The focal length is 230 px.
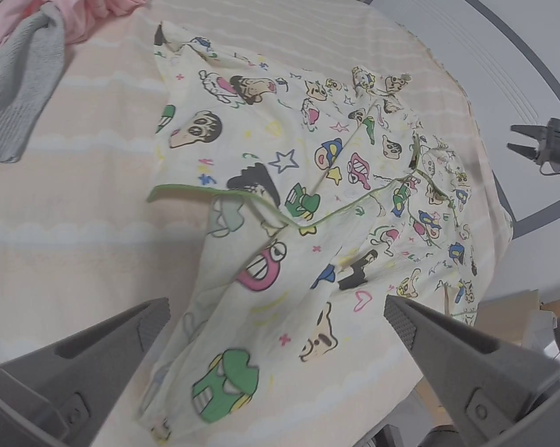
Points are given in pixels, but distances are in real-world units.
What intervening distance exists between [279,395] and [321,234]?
5.17 inches

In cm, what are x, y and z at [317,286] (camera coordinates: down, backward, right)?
(4.9, -17.2, 2.8)

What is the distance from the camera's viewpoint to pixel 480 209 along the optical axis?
455 millimetres

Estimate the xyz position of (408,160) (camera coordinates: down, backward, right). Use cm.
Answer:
(-10.4, -35.0, 22.1)

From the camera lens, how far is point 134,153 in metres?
0.16

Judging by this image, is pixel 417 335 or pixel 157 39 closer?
pixel 417 335

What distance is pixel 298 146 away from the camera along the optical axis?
221 mm

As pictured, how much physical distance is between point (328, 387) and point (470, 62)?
3.900ft

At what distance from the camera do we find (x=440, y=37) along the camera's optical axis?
0.69m

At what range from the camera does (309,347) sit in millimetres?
170

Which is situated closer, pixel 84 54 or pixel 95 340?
pixel 95 340

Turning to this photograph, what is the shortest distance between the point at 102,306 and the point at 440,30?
1.38 meters

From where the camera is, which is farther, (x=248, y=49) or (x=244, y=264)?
(x=248, y=49)

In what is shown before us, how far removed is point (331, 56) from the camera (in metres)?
0.41

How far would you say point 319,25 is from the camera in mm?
468

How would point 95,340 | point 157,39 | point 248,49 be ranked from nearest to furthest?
point 95,340 < point 157,39 < point 248,49

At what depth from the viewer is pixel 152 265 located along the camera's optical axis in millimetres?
143

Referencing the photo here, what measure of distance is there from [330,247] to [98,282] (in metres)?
0.17

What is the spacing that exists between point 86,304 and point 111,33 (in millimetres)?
308

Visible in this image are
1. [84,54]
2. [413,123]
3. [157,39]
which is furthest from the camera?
[413,123]

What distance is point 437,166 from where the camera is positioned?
0.42 meters

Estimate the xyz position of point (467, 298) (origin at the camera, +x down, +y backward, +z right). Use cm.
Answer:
(13.2, -30.3, 30.2)

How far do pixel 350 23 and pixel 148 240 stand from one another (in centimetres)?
84.6
